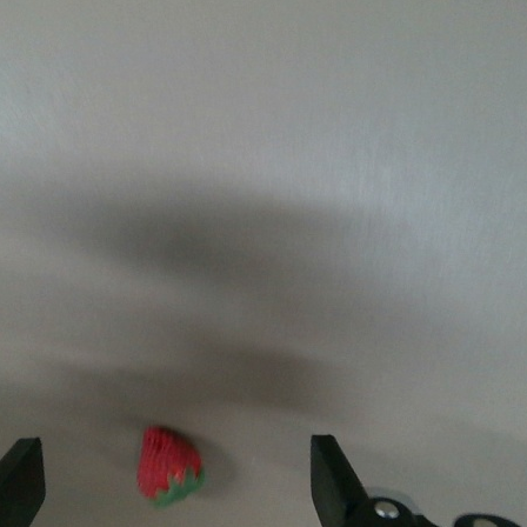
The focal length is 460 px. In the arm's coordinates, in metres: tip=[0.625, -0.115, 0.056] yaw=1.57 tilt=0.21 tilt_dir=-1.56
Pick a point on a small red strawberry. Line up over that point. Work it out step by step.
Small red strawberry: pixel (169, 474)
Spot straight below the gripper: (210, 383)
Error right in the picture ~ -0.015 m
Error up in the picture ~ -0.036 m
Picture right, in the arm's axes = (cos(yaw), sin(yaw)) = (cos(1.57), sin(1.57)) = (0.001, 1.000)
Picture up, in the arm's axes = (-sin(yaw), cos(yaw)) = (-1.000, 0.001)
Move = error right * picture right + error up * picture up = -0.015 * (0.001, 1.000) + (-0.036) * (-1.000, 0.001) = (0.036, -0.015) m
Target = tip + move = (0.625, -0.115) + (0.036, -0.015) = (0.661, -0.130) m
Distance to move = sqrt(0.036**2 + (-0.015)**2) = 0.039 m
Lined up to begin with (within 0.02 m)? 0.039 >= 0.02, so no
